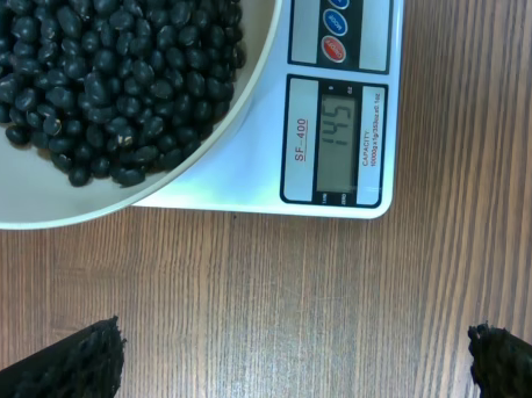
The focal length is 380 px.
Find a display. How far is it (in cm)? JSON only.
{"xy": [335, 180], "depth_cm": 20.2}
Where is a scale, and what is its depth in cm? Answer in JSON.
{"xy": [303, 164], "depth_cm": 19.9}
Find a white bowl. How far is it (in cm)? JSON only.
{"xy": [1, 189], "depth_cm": 14.6}
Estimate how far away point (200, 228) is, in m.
0.218
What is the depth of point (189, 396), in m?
0.221
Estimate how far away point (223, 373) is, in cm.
22.1
